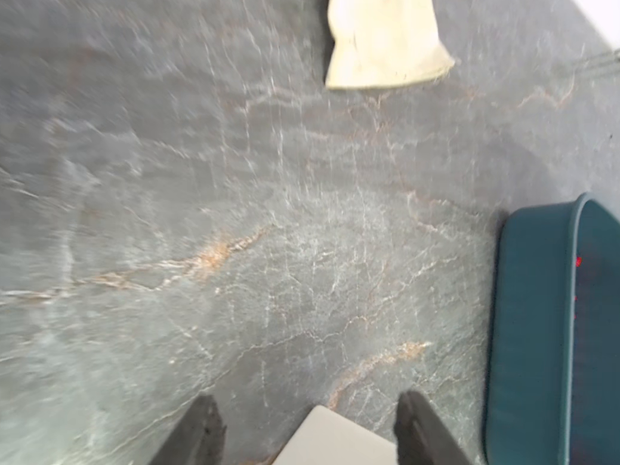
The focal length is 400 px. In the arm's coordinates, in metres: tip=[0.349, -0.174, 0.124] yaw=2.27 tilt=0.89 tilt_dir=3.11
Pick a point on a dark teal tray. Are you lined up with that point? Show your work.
Dark teal tray: at (529, 333)
Going straight down, the gripper lands at: (150, 343)
Offset right in the picture ≈ 0.280 m
Offset up in the picture ≈ -0.021 m, ignoring height (the point only appears above the landing spot because of the viewpoint)
Picture right, in the arm's axes = (cos(yaw), sin(yaw)) = (cos(2.27), sin(2.27)) = (-0.644, 0.765)
Picture up, in the arm's axes = (-sin(yaw), cos(yaw)) = (-0.765, -0.644)
Move = offset right × picture right + offset up × picture up = 0.280 × (-0.644, 0.765) + (-0.021) × (-0.765, -0.644) = (-0.164, 0.228) m
Target = tip + move = (0.349, -0.174) + (-0.164, 0.228) = (0.185, 0.054) m
Distance to move = √((-0.164)² + 0.228²) = 0.281 m
Lined up (within 0.02 m)? 0.281 ≥ 0.02, so no
